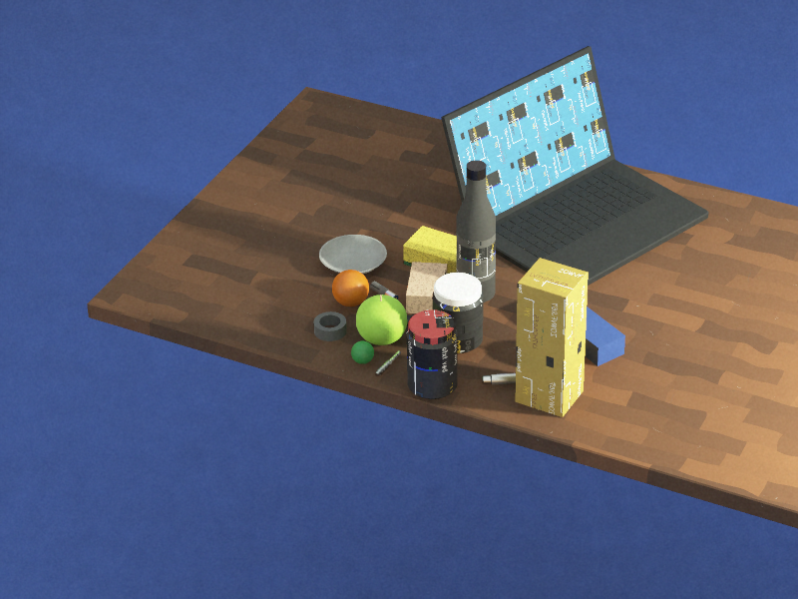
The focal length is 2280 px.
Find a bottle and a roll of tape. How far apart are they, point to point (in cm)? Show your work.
Bottle: pixel (477, 231), depth: about 341.2 cm
Roll of tape: pixel (330, 331), depth: about 340.9 cm
Difference across the image: about 26.6 cm
Depth difference = 341.2 - 340.9 = 0.3 cm
Straight-line distance = sqrt(difference across the image^2 + depth difference^2) = sqrt(26.6^2 + 0.3^2) = 26.6 cm
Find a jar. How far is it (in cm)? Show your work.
Location: (432, 354)
Edges: (432, 309), (432, 398)
Apparent size = 398 - 309 = 89 px
Actual size: about 12.9 cm
Distance = focal length * actual size / apparent size = 2280 * 12.9 / 89 = 330.5 cm
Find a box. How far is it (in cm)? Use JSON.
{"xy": [422, 286], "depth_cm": 347.0}
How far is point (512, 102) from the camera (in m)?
3.633
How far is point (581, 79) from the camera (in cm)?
371.8
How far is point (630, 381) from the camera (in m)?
3.328
